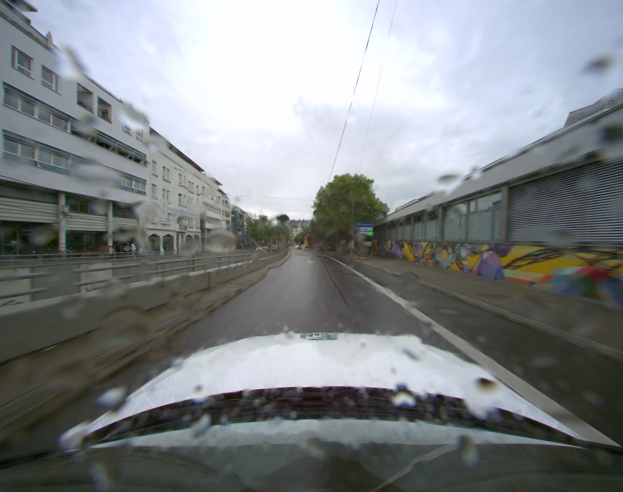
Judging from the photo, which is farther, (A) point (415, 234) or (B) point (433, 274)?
(A) point (415, 234)

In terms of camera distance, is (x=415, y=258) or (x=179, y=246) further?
(x=179, y=246)

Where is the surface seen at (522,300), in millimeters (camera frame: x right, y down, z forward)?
(5349, 1439, 6030)

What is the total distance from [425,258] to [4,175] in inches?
1253

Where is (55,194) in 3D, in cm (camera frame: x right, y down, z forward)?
(-2347, -443, 2102)

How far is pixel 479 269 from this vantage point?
1177 cm

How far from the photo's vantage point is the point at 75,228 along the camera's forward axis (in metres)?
22.9

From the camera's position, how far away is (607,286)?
6.14 m

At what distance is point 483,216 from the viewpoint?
467 inches

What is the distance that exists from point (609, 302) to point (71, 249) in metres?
35.2

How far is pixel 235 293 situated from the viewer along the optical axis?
291 inches

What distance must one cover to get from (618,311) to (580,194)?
392 cm

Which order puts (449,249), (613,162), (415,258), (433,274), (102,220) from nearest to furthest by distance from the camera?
1. (613,162)
2. (433,274)
3. (449,249)
4. (415,258)
5. (102,220)

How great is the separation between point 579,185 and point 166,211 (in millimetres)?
41700

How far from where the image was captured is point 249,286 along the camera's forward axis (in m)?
9.18

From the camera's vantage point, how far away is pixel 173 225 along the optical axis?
39.5 meters

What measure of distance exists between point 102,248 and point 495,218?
104ft

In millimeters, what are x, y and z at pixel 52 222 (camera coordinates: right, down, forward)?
(-23598, -1981, 20866)

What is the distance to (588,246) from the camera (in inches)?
261

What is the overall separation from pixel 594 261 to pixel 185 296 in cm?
1127

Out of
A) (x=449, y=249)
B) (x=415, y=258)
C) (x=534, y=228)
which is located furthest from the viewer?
(x=415, y=258)

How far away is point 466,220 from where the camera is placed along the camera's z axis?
13.3 m

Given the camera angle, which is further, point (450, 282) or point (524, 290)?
point (450, 282)
